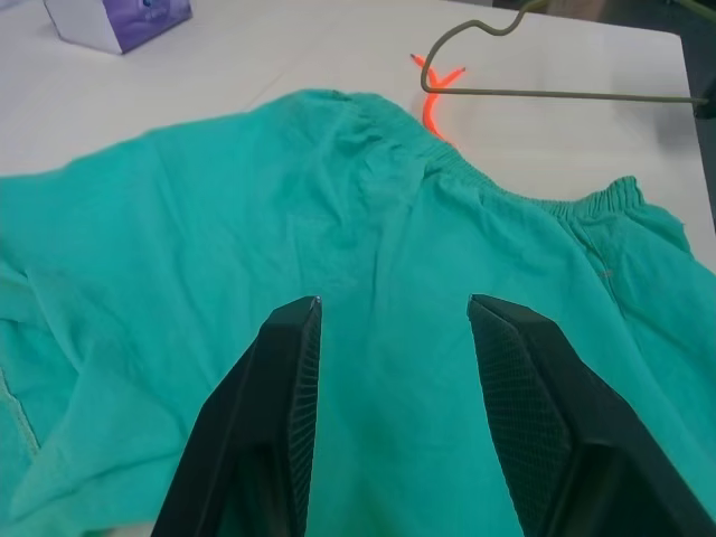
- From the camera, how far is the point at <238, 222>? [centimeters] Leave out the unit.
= 27.1
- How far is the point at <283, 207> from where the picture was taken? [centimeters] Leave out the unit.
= 27.9
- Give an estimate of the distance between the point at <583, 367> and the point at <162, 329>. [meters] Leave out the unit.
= 0.206
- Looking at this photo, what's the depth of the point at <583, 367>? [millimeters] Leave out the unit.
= 69
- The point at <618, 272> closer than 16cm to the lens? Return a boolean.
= False
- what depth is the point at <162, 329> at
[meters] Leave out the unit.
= 0.224
